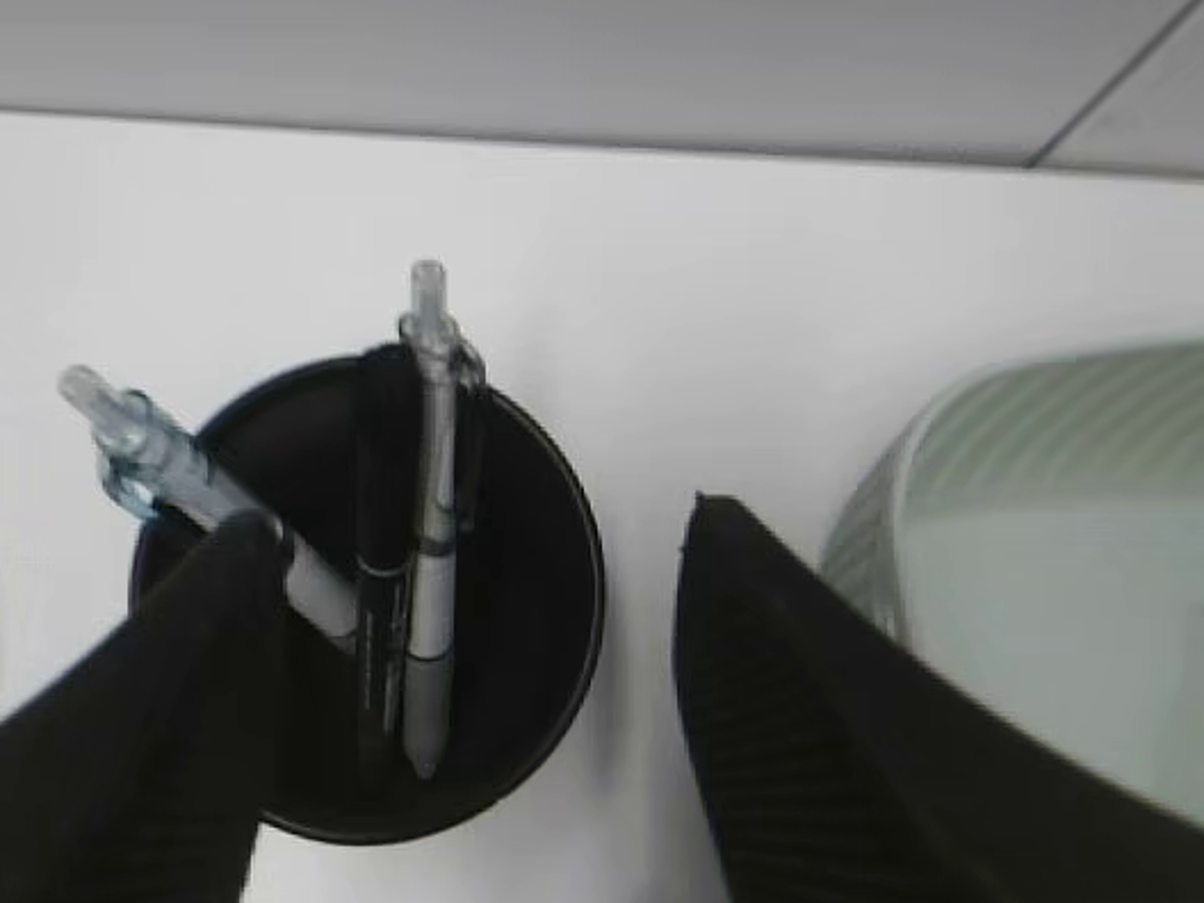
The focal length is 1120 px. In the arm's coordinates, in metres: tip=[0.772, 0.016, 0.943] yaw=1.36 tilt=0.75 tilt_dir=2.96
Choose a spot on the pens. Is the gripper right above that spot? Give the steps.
Pens: at (425, 516)
Where the gripper would land: (490, 658)
Error right in the image ≈ -0.011 m
Error up in the image ≈ 0.023 m
Image right, in the arm's axes = (cos(yaw), sin(yaw)) = (cos(1.36), sin(1.36)) = (0.209, 0.978)
Image up, in the arm's axes = (-sin(yaw), cos(yaw)) = (-0.978, 0.209)
Move = error right * image right + error up * image up = -0.011 * (0.209, 0.978) + 0.023 * (-0.978, 0.209) = (-0.025, -0.006) m
Goal = tip + move = (0.772, 0.016) + (-0.025, -0.006) = (0.747, 0.010) m
Length of the move = sqrt((-0.025)^2 + (-0.006)^2) = 0.026 m
Lined up (within 0.02 m)? 0.026 >= 0.02, so no
